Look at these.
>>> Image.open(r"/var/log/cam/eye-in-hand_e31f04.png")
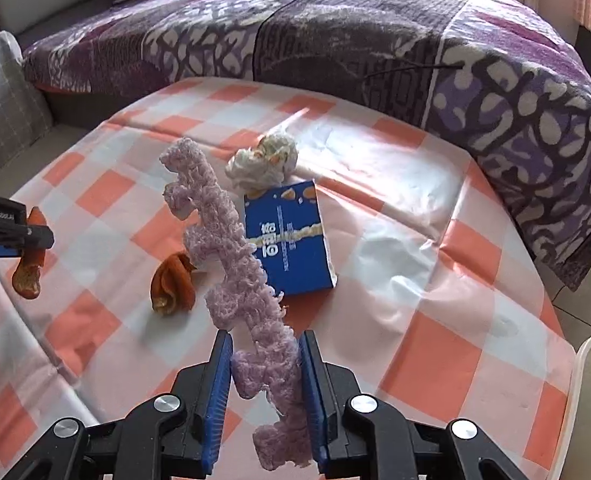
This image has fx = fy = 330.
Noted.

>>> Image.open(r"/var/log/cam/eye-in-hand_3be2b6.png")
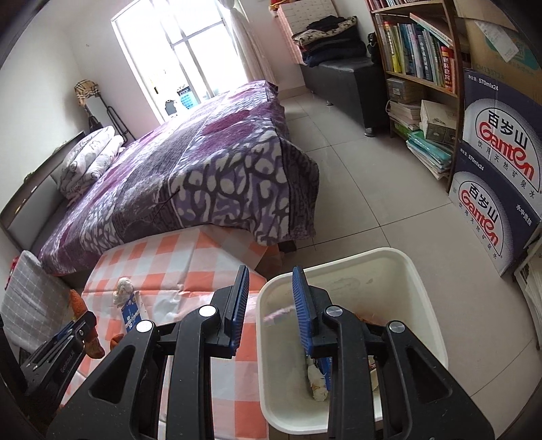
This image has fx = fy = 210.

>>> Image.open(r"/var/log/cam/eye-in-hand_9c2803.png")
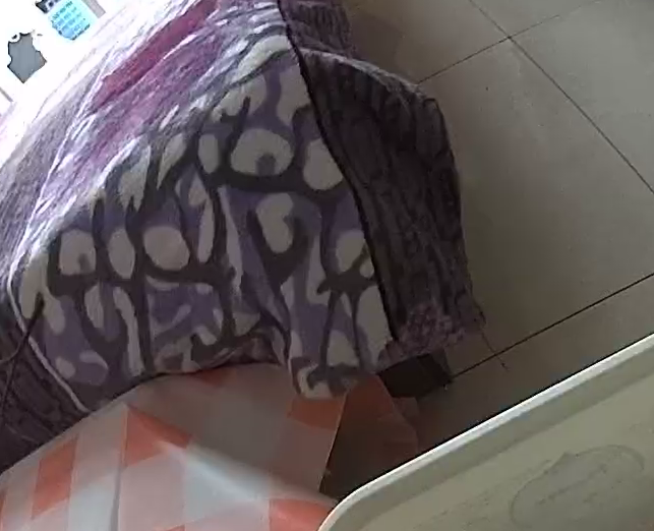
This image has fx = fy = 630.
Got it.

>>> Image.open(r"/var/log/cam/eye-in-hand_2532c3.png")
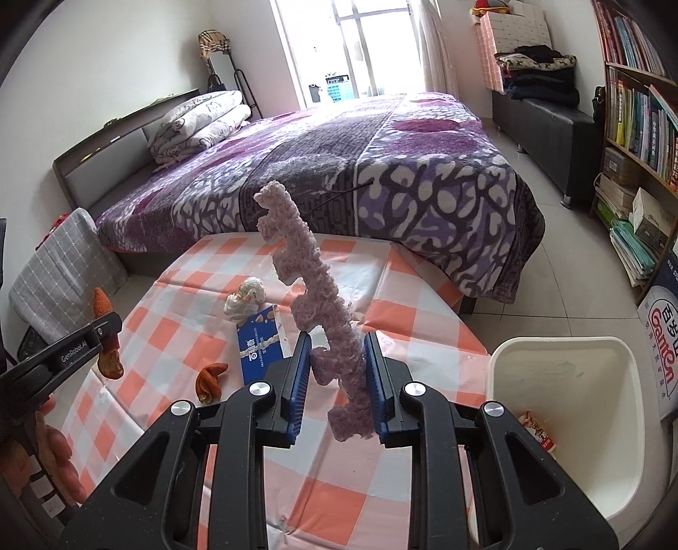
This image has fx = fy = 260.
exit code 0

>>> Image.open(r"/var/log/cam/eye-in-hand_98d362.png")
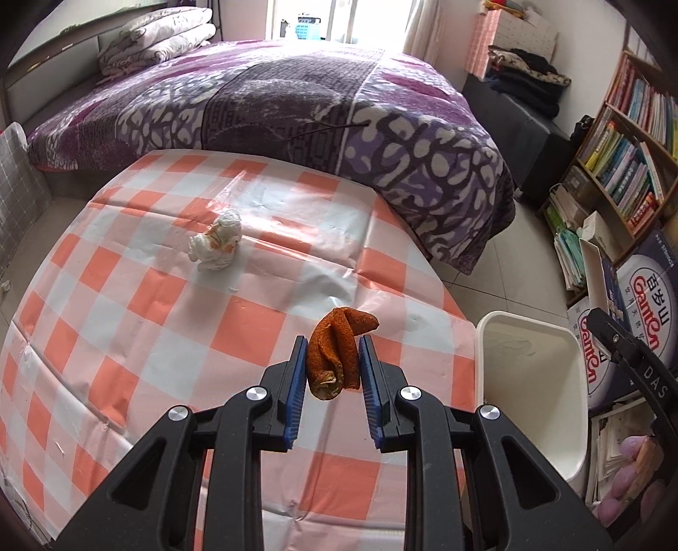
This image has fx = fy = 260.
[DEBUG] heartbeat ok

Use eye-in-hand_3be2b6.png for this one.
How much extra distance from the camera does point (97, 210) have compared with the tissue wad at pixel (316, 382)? 274 millimeters
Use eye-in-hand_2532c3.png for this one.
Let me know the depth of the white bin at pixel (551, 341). 209 millimeters
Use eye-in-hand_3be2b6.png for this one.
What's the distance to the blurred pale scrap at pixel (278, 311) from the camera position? 302 millimeters
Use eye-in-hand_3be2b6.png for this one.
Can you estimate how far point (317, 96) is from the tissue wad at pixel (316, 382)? 2159 millimeters
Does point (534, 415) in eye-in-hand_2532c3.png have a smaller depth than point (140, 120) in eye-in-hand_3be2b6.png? yes
